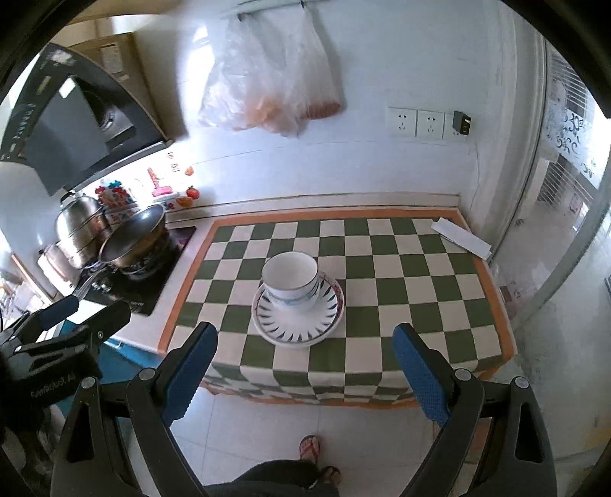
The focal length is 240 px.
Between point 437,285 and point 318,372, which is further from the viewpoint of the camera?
point 437,285

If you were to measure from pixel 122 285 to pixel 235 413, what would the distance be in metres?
0.861

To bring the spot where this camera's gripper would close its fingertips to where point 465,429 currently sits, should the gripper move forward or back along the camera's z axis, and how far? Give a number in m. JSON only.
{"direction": "back", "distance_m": 0.086}

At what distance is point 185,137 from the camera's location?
2.099 ft

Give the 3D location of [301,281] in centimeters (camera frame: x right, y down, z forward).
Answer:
(-0.6, 4.3, 46.1)

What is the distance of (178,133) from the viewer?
629 mm

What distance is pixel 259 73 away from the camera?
1.331 ft

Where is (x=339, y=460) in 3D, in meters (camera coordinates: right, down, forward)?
(0.166, 0.951, 0.806)

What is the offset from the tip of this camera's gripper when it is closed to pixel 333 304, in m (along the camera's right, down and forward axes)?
(0.062, 0.061, 0.375)

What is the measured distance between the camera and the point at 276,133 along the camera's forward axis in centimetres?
57.6

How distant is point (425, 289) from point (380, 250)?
0.556ft

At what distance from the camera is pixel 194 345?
0.293ft

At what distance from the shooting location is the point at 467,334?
1.384 ft

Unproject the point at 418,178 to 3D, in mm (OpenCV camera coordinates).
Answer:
(378, -268, 687)

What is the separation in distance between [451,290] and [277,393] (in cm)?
53.1

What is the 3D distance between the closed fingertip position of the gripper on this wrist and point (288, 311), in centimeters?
37.1

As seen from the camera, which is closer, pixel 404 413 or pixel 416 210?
pixel 416 210

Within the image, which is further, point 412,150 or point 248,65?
point 412,150

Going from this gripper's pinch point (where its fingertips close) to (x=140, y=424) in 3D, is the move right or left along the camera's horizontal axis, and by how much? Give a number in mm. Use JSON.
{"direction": "left", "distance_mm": 51}

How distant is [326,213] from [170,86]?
2.247 ft

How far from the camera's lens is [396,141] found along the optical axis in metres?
0.604

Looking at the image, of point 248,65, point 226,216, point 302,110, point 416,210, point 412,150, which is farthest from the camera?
point 226,216

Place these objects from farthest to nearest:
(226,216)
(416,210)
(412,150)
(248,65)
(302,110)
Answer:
(226,216)
(416,210)
(412,150)
(302,110)
(248,65)

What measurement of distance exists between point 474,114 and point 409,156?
27.3 centimetres

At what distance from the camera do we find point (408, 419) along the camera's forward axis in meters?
0.885

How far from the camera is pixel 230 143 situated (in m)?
0.664

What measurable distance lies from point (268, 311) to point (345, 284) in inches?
7.90
